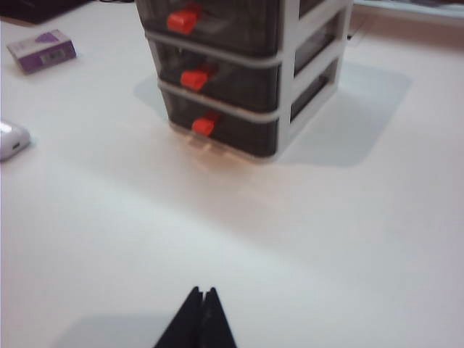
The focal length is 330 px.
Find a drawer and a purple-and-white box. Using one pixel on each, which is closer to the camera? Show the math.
Drawer: pixel (241, 27), depth ≈ 22.7 cm
Purple-and-white box: pixel (48, 48), depth ≈ 45.2 cm
Depths: 22.7 < 45.2
Closer to the camera: drawer
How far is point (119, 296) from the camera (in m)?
0.229
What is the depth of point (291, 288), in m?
0.226
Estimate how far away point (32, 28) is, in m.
0.578
